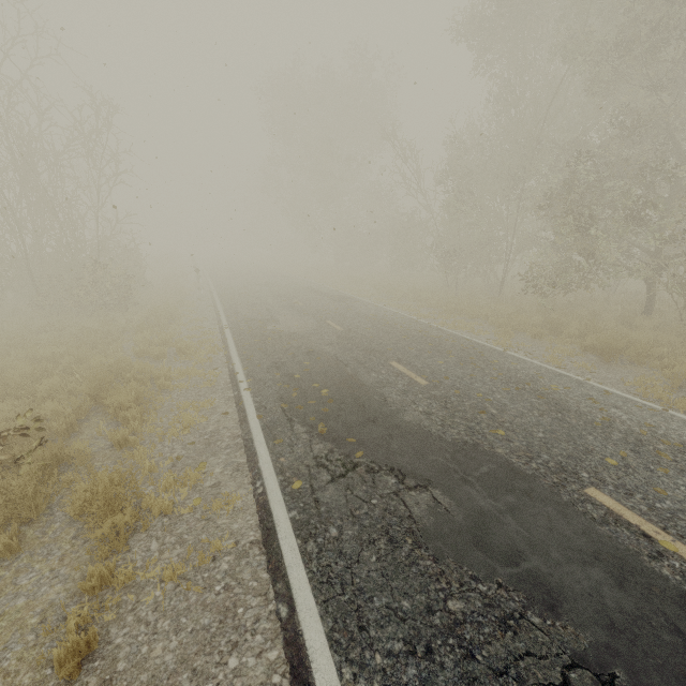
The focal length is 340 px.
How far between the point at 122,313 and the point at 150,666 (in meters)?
15.6

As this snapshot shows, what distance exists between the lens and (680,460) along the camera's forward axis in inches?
191

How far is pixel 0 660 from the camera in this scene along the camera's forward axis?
286 cm

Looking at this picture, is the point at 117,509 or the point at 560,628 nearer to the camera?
the point at 560,628

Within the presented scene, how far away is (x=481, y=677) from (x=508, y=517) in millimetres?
1687

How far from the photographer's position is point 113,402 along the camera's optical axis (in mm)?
6504

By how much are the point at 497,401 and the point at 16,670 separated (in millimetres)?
6975

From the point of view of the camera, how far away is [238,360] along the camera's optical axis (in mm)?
9336

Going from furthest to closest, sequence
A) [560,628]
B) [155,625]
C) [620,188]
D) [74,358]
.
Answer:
1. [620,188]
2. [74,358]
3. [155,625]
4. [560,628]

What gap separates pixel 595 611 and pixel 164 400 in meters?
7.53

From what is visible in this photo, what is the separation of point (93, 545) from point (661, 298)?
885 inches

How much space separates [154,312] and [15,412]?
23.7 ft

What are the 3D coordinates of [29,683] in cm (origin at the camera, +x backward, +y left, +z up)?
(-271, 247, -268)

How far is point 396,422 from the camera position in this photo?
232 inches

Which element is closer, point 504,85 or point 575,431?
point 575,431

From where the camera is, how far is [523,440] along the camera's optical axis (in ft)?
17.5

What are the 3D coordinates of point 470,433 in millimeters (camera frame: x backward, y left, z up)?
(-5527, -2047, -1460)

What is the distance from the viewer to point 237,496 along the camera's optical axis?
447 centimetres

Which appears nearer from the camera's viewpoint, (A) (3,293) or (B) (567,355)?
(B) (567,355)

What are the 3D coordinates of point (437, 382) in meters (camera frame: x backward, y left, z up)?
(-7.45, -2.06, -0.85)

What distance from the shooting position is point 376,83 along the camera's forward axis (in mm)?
29203

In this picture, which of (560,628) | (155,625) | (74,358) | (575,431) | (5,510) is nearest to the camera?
(560,628)

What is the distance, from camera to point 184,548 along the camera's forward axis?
152 inches
